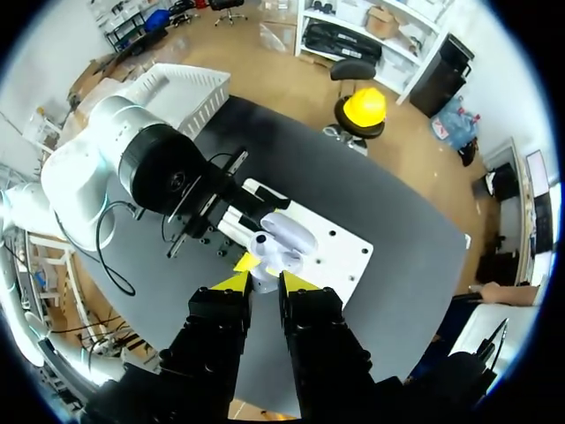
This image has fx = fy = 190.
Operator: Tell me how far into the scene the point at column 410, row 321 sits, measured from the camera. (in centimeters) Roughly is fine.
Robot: 30 centimeters.
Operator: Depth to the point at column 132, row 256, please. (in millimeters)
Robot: 346 millimeters.
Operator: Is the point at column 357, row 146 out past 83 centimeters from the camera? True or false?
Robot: True.
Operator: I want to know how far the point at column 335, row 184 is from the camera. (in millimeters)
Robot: 378 millimeters.
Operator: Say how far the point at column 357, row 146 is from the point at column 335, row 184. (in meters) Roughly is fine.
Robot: 1.05 meters.
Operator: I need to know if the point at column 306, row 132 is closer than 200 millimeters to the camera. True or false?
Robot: False.
